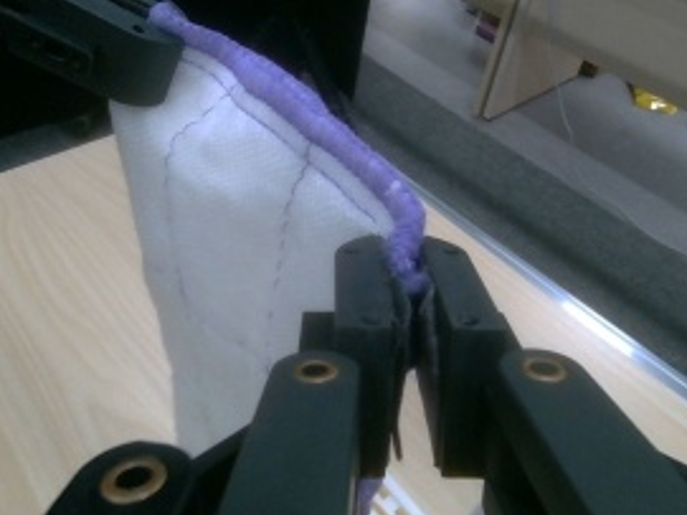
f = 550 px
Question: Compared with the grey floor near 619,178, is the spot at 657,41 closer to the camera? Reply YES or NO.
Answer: YES

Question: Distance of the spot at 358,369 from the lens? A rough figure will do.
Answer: 0.07 m

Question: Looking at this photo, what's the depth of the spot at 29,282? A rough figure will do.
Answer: 0.45 m

